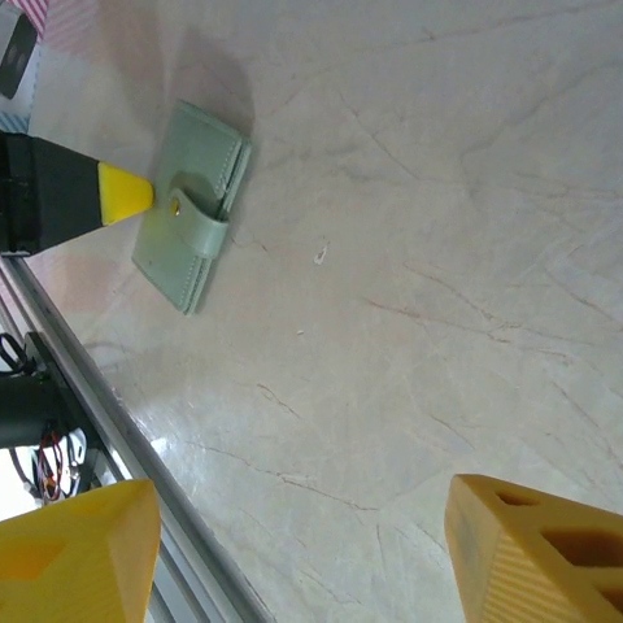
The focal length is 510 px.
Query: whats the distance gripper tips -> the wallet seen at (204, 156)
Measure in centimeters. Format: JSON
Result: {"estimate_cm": 22.0}
